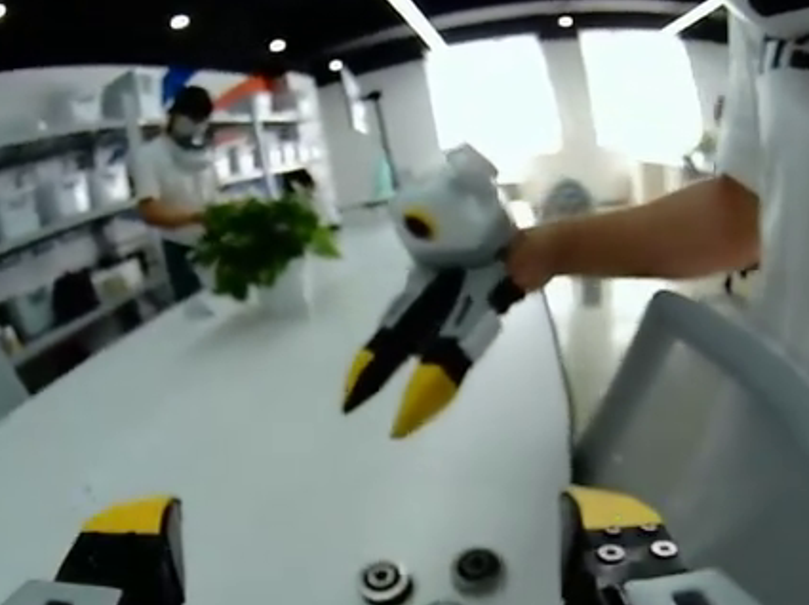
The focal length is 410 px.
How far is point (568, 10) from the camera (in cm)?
331.4
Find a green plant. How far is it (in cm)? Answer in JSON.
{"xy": [254, 238], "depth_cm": 87.8}
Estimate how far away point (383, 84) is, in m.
4.97
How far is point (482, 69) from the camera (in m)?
4.39
